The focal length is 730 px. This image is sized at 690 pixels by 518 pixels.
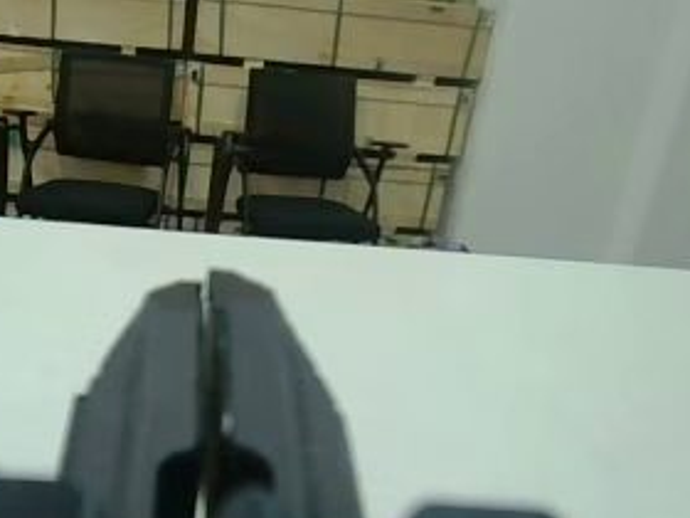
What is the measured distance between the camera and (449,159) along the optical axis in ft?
10.838

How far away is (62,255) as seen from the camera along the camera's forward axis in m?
0.562

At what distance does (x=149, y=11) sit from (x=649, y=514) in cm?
310.9

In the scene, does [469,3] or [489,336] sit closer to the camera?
[489,336]

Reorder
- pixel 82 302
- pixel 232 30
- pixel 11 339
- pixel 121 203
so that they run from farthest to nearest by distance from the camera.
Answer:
1. pixel 232 30
2. pixel 121 203
3. pixel 82 302
4. pixel 11 339

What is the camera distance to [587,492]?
320mm

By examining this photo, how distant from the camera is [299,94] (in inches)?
119.37

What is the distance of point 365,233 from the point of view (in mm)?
2854

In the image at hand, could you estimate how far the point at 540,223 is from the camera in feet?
10.397

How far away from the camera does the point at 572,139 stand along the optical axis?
3.112m

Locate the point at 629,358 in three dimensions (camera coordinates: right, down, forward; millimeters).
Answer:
(181, 67, 510)

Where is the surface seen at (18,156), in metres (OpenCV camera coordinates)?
(-1.281, -0.418, 2.774)

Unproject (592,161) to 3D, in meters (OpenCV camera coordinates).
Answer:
(0.933, -0.360, 3.119)

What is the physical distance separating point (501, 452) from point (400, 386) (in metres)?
0.073

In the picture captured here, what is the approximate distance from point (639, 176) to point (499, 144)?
0.531m

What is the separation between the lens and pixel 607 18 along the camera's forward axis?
119.36 inches

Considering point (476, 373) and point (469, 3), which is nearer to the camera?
point (476, 373)

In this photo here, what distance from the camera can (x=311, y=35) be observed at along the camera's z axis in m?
3.173

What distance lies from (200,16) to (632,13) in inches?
63.69

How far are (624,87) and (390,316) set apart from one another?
280.3 centimetres

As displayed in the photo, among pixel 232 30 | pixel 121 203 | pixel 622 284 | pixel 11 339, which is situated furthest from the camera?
pixel 232 30

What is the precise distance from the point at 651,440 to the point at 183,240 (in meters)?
0.426

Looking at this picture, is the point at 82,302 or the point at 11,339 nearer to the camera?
the point at 11,339
